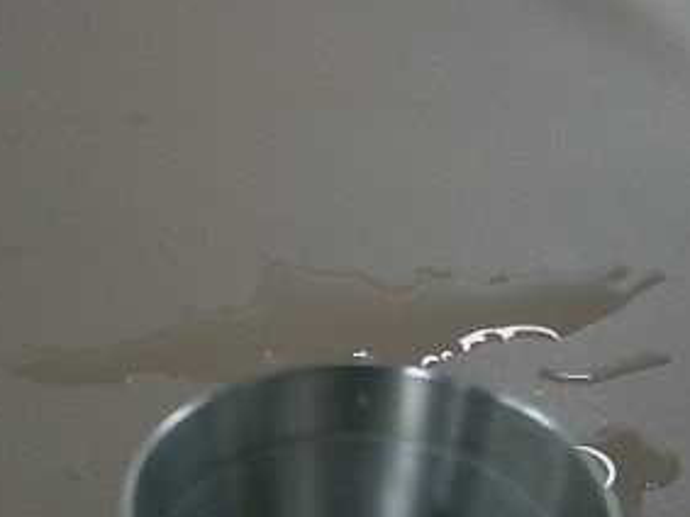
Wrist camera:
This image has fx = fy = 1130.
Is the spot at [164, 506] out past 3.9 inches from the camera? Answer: yep
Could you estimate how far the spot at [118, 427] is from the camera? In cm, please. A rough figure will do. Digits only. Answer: 28
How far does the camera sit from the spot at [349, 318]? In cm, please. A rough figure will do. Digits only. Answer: 33
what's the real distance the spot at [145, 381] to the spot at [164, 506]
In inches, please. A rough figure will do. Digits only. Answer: 4
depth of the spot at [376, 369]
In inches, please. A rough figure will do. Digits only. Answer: 8
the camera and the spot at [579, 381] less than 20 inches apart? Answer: yep
